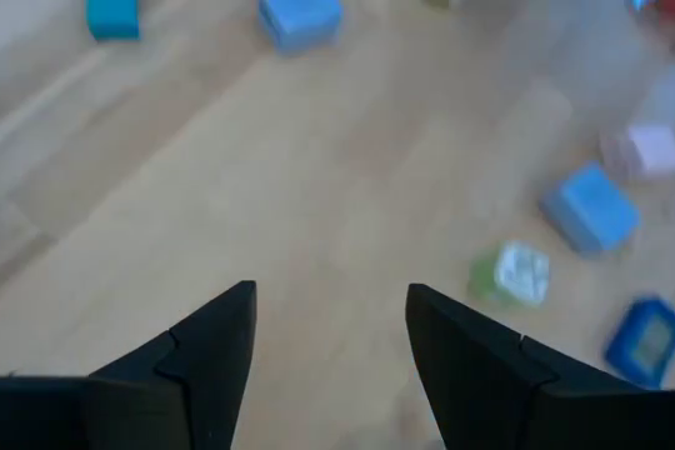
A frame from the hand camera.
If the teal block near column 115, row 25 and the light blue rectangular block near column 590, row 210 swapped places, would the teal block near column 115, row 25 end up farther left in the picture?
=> No
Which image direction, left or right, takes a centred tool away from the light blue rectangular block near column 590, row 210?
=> Left
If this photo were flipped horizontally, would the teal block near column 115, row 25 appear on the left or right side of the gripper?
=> Right
